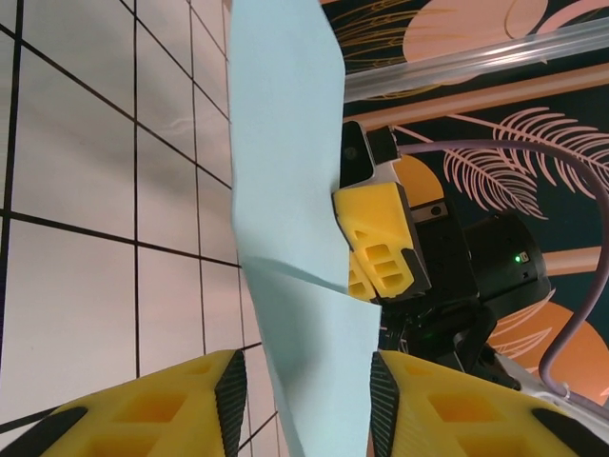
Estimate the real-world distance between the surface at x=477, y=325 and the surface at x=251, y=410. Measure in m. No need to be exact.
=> about 0.30 metres
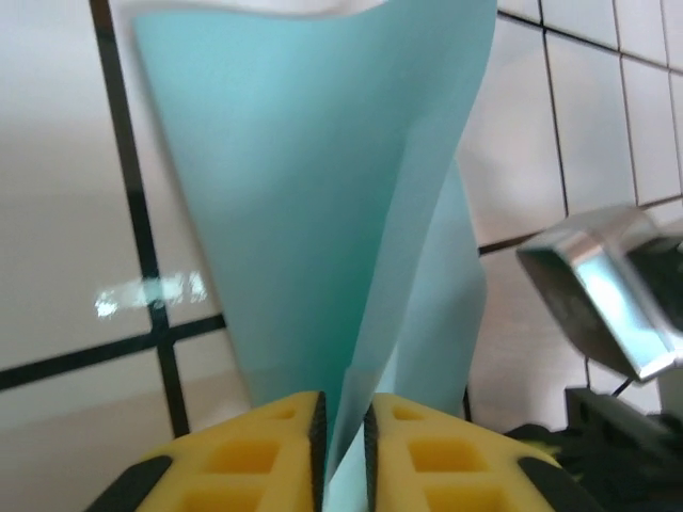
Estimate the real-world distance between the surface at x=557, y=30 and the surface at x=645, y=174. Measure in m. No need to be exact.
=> about 0.13 metres
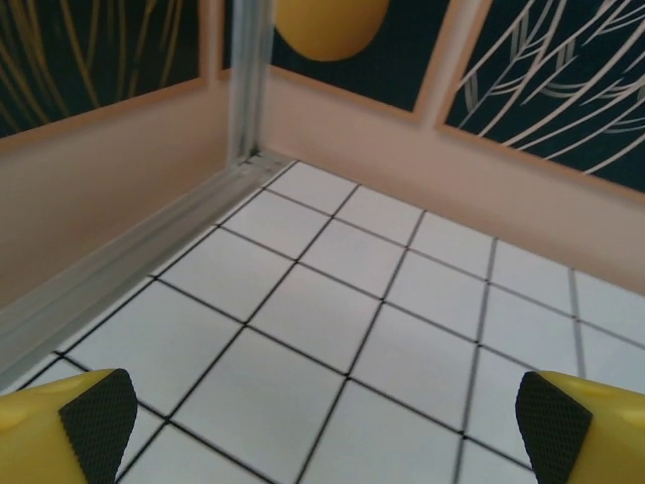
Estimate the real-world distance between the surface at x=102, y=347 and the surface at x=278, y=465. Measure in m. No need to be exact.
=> about 0.17 metres
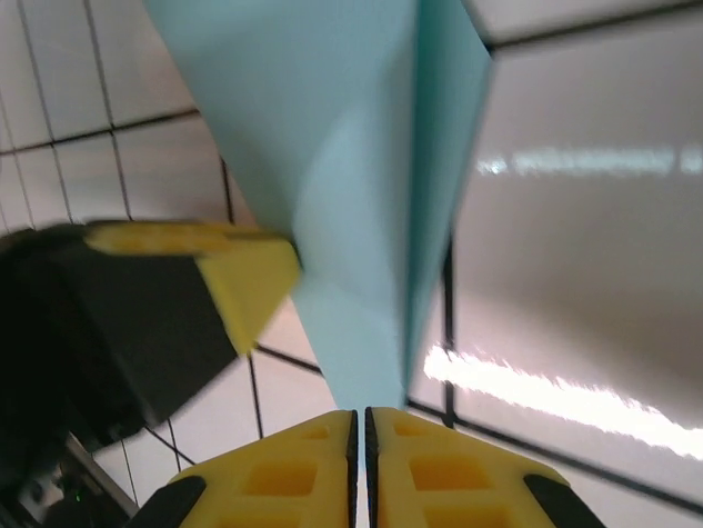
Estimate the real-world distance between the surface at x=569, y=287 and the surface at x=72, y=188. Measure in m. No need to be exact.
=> about 0.31 metres
